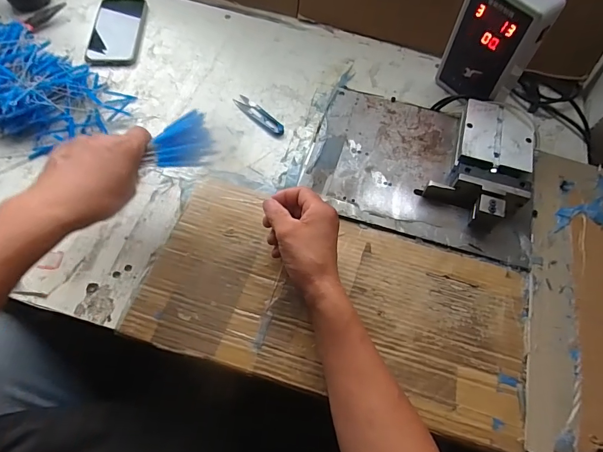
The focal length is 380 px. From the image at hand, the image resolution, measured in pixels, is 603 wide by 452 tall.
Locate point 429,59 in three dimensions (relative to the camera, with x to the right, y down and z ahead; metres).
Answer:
(0.235, -0.304, 0.679)

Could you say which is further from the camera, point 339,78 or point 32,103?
point 339,78

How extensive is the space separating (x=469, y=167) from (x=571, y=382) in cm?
27.7

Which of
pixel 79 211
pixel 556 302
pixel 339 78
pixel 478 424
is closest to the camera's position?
pixel 79 211

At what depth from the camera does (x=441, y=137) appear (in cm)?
56.8

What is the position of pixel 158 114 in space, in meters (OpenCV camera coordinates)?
(-0.221, -0.174, 0.603)

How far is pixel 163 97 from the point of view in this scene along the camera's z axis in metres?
0.62

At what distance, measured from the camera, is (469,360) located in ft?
1.41

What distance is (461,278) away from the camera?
0.48 metres

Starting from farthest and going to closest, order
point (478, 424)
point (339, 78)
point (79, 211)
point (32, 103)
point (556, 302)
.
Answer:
point (339, 78)
point (32, 103)
point (556, 302)
point (478, 424)
point (79, 211)

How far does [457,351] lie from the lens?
1.426ft

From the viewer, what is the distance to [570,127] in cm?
59.6

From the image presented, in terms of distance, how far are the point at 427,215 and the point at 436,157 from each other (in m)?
0.10

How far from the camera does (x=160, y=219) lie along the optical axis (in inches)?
20.24

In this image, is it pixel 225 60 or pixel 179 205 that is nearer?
pixel 179 205

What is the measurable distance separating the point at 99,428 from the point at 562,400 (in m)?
0.53

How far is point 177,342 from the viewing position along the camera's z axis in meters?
0.44

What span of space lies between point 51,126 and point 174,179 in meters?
0.20

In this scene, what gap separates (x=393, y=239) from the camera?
1.621ft

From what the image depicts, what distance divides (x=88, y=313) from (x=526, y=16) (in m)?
0.64

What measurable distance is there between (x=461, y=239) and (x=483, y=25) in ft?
0.98

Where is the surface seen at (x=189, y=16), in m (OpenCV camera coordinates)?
(-0.207, -0.390, 0.713)
